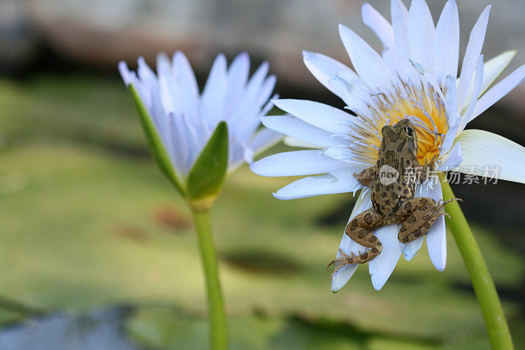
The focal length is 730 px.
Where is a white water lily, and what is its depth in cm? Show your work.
Position in the image: (205, 108)
Endpoints: (124, 81), (281, 135)
Span in pixels = sqrt((281 - 124)^2 + (135 - 81)^2) = 166 px
True span ≈ 5.4 cm
Depth = focal length * true span / span in pixels = 730 * 5.4 / 166 = 23.7 cm
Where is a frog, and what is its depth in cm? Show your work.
Position in the image: (392, 195)
Endpoints: (366, 262), (415, 129)
Span in pixels = sqrt((415 - 366)^2 + (262 - 129)^2) = 142 px
True span ≈ 3.5 cm
Depth = focal length * true span / span in pixels = 730 * 3.5 / 142 = 18.0 cm
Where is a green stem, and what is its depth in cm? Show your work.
Position in the image: (211, 280)
Endpoints: (201, 211), (222, 349)
Span in pixels = sqrt((222 - 201)^2 + (349 - 211)^2) = 140 px
True span ≈ 4.2 cm
Depth = focal length * true span / span in pixels = 730 * 4.2 / 140 = 21.9 cm
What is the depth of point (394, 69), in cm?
19.3
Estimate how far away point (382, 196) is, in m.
0.184
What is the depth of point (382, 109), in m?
0.198
